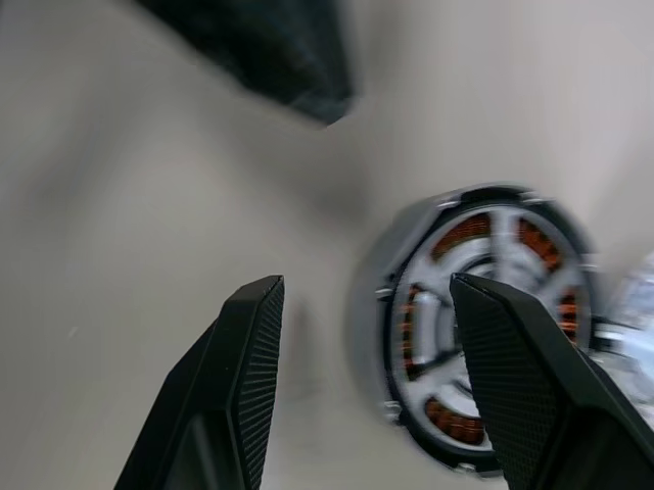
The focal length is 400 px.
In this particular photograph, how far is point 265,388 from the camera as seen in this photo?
0.244ft

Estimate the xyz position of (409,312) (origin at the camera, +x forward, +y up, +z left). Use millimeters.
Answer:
(126, -21, -27)

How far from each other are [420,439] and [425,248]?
59mm

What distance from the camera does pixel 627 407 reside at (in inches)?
2.25

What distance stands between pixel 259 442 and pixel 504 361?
1.86 inches

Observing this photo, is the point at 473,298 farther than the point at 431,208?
No

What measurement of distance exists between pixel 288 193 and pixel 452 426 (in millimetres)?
90

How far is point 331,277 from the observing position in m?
0.14

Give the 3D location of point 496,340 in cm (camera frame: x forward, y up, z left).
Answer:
(7.8, -1.9, -3.4)

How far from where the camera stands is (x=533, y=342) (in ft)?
0.22

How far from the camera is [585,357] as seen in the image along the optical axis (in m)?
0.06

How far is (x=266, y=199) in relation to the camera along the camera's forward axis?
12.9cm

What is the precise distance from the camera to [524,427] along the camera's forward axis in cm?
6.9

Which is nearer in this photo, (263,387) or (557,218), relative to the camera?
(263,387)

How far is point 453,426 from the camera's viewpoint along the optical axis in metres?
0.13

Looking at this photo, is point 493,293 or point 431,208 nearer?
point 493,293

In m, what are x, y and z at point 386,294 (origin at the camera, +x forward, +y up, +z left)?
(0.127, -0.016, -0.020)

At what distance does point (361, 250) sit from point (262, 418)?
0.08 meters

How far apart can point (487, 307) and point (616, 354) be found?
0.321 feet

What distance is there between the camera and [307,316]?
13.3 centimetres

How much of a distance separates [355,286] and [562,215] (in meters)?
0.08
